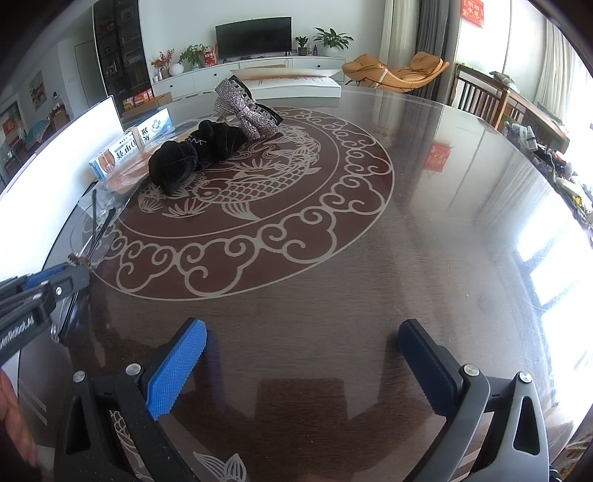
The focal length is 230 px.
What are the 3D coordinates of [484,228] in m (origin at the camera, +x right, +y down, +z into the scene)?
(0.180, -0.026, 0.167)

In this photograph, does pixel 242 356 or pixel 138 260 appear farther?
pixel 138 260

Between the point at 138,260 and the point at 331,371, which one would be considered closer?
the point at 331,371

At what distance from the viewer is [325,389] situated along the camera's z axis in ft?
0.332

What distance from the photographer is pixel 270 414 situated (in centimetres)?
9.4

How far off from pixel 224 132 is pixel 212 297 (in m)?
0.165

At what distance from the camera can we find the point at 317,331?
0.120m

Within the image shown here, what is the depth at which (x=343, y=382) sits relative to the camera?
0.338 ft

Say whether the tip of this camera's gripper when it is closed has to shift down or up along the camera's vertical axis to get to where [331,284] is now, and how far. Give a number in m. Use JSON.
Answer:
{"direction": "up", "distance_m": 0.019}

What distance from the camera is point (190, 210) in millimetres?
176

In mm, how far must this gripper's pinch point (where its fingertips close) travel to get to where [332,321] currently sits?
18

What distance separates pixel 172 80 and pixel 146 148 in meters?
2.908

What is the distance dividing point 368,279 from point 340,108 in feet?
1.044

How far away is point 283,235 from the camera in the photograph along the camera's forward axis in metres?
0.159

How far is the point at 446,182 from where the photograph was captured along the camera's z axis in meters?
0.205

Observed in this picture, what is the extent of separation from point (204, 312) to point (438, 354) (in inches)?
4.89

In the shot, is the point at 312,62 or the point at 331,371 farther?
the point at 312,62

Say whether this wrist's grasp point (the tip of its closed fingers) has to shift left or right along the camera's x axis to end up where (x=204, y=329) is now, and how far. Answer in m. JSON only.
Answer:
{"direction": "left", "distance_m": 0.053}

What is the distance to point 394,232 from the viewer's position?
0.527 feet

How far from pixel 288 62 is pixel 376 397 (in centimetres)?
285.7

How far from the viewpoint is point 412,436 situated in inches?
3.19

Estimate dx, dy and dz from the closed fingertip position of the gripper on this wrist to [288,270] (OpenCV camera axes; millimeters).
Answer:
(-8, -27, 13)

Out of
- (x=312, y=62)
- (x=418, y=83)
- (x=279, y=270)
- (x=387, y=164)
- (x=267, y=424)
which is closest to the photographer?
(x=267, y=424)

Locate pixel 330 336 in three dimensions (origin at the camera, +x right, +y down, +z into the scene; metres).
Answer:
(0.017, 0.044, 0.118)

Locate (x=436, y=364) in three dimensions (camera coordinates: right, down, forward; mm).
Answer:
(52, 42, 68)

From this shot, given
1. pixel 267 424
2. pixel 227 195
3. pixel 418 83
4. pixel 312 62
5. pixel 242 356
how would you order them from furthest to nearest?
pixel 312 62
pixel 418 83
pixel 227 195
pixel 242 356
pixel 267 424

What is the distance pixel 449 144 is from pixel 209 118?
0.372 metres
